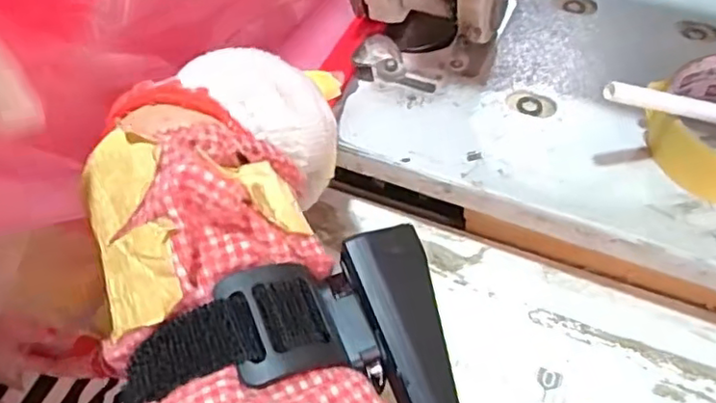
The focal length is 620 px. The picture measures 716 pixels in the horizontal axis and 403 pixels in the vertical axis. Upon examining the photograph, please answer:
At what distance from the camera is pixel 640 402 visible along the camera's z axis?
0.969 ft

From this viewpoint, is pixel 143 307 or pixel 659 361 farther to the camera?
pixel 659 361

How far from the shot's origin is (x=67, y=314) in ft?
1.066

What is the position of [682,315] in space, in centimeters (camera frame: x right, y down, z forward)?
(17.4, 6.1, 32.2)

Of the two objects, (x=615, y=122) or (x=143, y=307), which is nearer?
(x=143, y=307)

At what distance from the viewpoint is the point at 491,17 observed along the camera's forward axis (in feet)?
1.146

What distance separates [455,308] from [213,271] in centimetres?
17.9

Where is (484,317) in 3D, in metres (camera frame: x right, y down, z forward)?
(0.068, 0.063, 0.328)

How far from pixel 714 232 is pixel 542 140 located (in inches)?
3.79

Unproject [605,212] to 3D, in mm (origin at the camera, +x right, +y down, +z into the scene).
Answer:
(123, 6, 302)

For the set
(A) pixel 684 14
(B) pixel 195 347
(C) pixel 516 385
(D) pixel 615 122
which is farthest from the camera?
(A) pixel 684 14

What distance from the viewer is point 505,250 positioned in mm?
353

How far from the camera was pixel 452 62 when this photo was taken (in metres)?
0.371

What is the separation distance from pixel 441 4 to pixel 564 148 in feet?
0.365

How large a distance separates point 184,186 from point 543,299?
222mm

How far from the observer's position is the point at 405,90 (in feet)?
1.186

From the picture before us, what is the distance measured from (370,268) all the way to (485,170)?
13.0 cm

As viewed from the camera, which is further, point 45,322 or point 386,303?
point 45,322

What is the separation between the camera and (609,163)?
1.050 ft

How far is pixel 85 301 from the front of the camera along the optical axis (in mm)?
325

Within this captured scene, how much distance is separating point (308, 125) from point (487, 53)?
0.161m

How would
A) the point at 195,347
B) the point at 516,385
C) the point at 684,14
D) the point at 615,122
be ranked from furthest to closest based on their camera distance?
the point at 684,14
the point at 615,122
the point at 516,385
the point at 195,347

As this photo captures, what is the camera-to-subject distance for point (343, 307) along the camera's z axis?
8.19 inches
